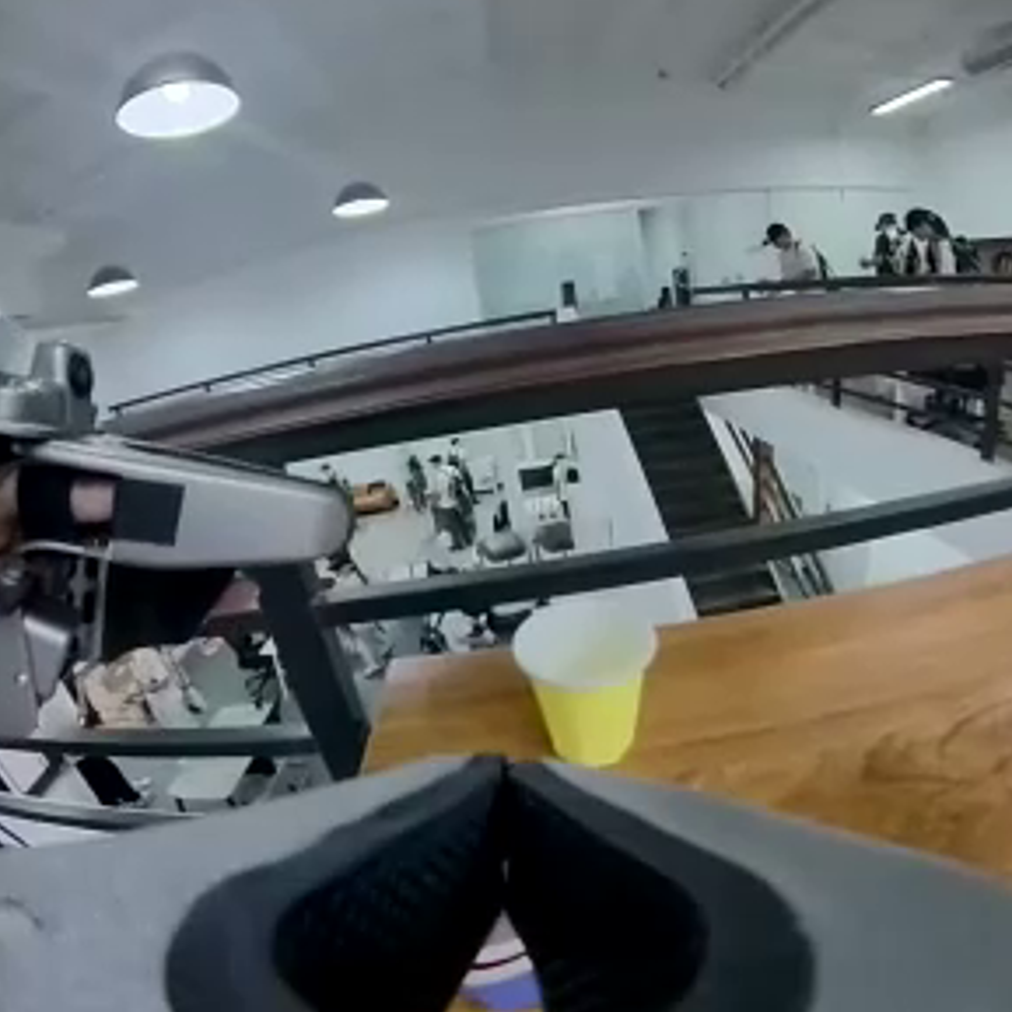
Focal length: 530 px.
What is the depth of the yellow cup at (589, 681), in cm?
27.2
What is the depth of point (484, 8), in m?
3.126
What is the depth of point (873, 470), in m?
2.984
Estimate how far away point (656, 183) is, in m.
4.913
